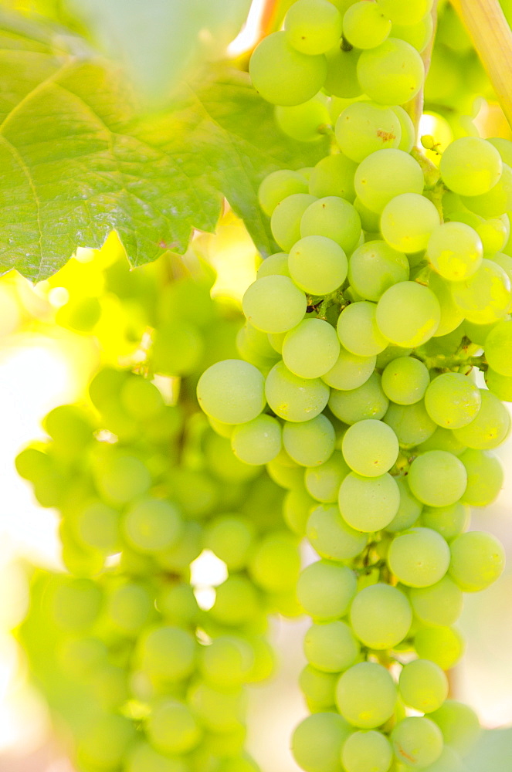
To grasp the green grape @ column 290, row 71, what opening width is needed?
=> 1.5 cm
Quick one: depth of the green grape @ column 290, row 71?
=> 21.2 cm
